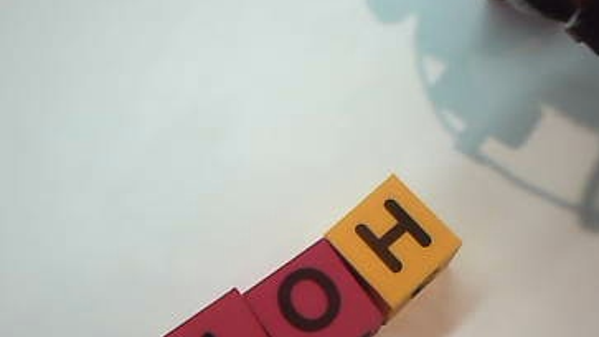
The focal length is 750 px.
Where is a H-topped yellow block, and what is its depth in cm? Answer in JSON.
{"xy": [388, 237], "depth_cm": 38.7}
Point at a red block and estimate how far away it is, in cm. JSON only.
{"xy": [312, 306], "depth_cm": 37.5}
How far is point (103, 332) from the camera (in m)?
0.428
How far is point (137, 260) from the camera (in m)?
0.443
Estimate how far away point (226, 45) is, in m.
0.494
